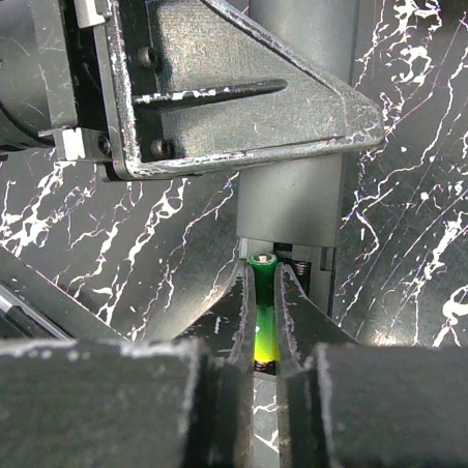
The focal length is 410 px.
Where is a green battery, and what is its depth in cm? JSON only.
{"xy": [264, 261], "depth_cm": 14.4}
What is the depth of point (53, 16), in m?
0.12
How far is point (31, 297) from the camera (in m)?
0.43
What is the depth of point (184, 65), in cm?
13.7
